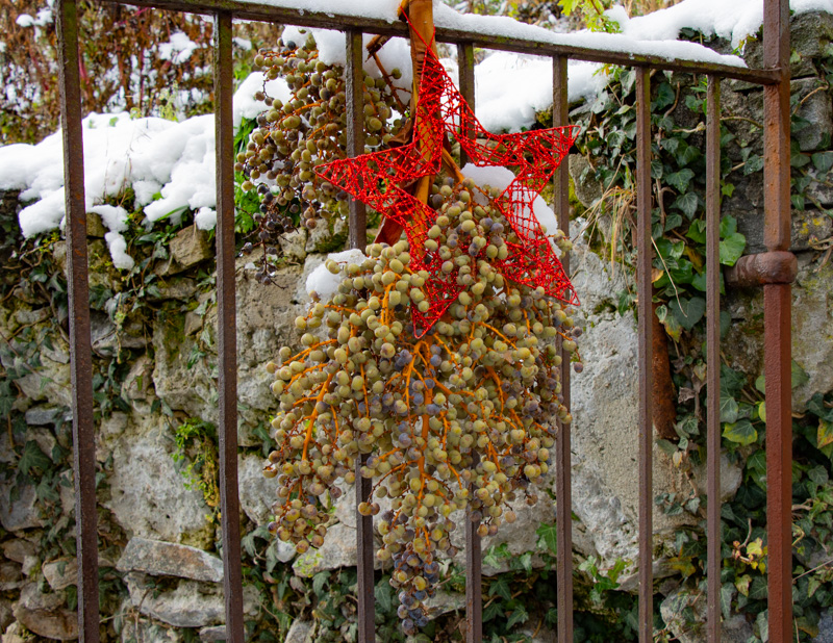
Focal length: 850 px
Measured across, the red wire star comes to 21 cm.
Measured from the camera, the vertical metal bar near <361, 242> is 79 cm away.
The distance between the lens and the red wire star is 74 cm.
